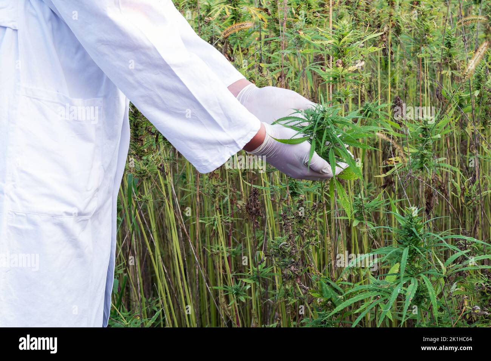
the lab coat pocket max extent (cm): 22
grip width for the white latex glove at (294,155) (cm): 8
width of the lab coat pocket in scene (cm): 15
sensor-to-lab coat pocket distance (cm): 131
